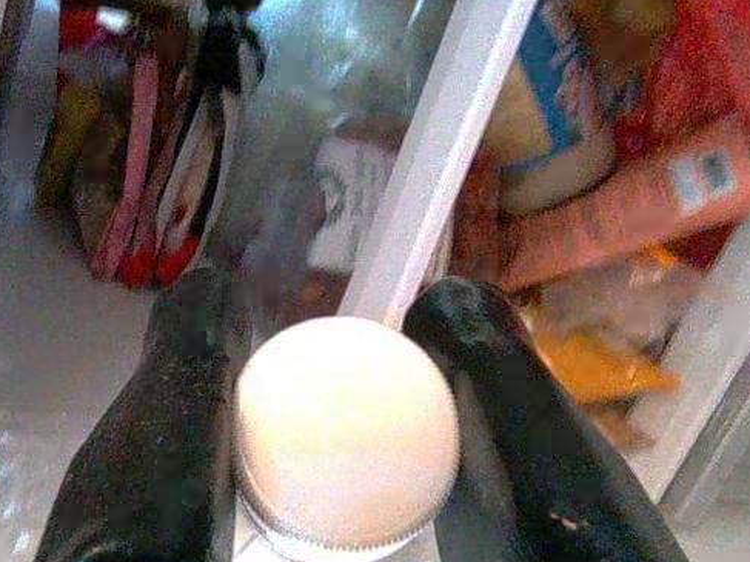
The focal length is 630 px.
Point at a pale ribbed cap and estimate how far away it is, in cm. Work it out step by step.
Pixel: (347, 428)
Opposite edges: (348, 317), (348, 550)
Span in pixels = 550 - 317 = 233 px
Actual span: about 2.7 cm
Depth = focal length * actual span / span in pixels = 630 * 2.7 / 233 = 7.3 cm
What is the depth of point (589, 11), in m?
0.313
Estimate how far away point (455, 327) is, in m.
0.080
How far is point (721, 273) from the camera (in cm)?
31.4
